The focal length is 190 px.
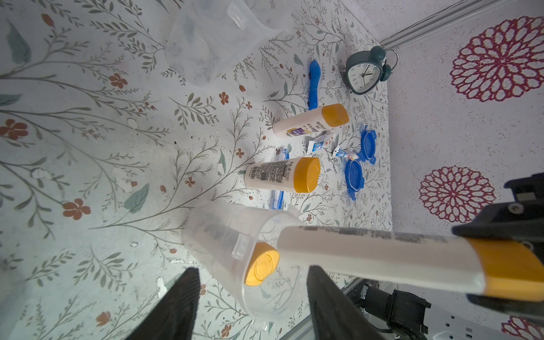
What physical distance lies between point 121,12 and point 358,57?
0.470 metres

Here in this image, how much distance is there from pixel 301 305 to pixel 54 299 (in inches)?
13.71

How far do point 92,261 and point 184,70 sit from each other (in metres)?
0.208

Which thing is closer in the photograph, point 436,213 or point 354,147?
point 354,147

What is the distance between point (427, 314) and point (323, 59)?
584mm

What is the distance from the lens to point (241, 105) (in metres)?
0.288

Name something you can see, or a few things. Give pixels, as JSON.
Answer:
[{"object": "clear cup", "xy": [200, 224]}, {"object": "white bottle", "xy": [382, 253]}]

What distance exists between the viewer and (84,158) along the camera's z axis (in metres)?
0.180

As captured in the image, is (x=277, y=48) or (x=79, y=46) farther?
(x=277, y=48)

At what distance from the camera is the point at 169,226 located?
0.732 feet

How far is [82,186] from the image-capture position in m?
0.178

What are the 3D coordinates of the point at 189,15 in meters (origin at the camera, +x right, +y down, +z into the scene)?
(-0.059, -0.122, 0.162)

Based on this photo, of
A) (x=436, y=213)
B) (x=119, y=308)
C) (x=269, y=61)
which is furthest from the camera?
(x=436, y=213)

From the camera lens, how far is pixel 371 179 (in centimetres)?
56.3

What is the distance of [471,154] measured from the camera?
1.917 ft

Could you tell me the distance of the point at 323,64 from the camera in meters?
0.425

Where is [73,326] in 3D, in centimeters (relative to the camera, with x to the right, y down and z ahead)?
(-16.9, 13.6, 17.3)

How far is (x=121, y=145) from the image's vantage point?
0.648 ft
